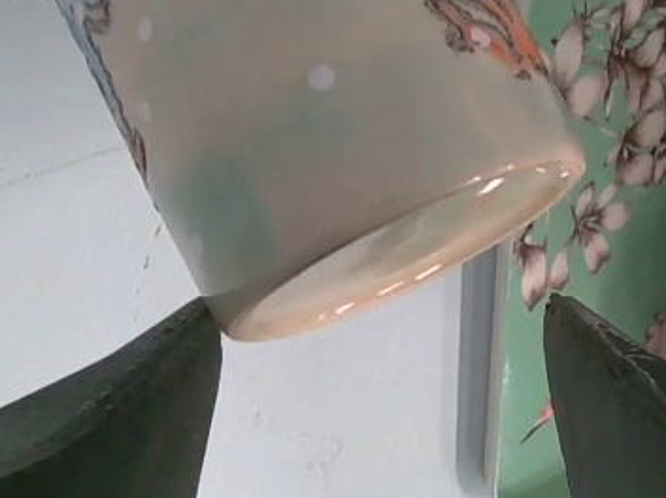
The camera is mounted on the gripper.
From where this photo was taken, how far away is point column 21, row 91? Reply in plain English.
That's 21.7cm.

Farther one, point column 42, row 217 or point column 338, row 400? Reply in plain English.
Point column 338, row 400 lies farther out.

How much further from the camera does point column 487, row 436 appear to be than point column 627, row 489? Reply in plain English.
26.7cm.

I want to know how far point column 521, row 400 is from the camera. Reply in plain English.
Roughly 37.5cm.

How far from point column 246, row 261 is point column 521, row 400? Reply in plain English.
Around 29.2cm, point to point.

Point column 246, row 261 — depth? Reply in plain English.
It's roughly 11.5cm from the lens.

